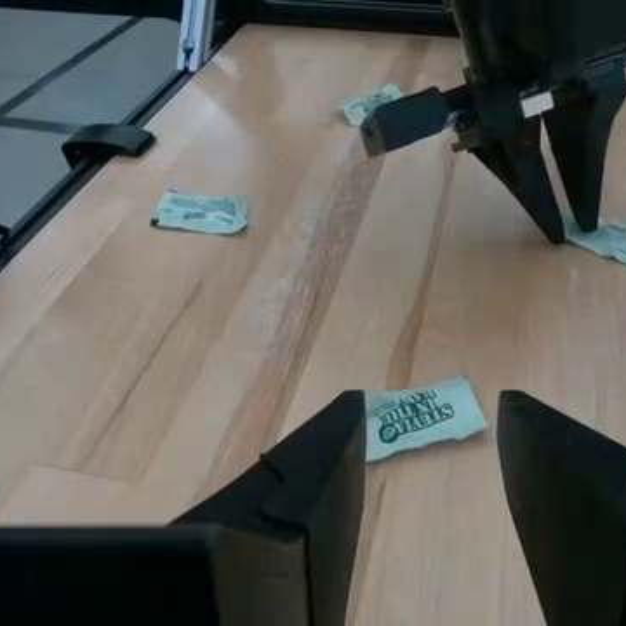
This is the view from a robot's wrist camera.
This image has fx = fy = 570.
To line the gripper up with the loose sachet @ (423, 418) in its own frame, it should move 1 cm to the right and 7 cm down.
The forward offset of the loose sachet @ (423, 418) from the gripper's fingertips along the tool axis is 11 cm.
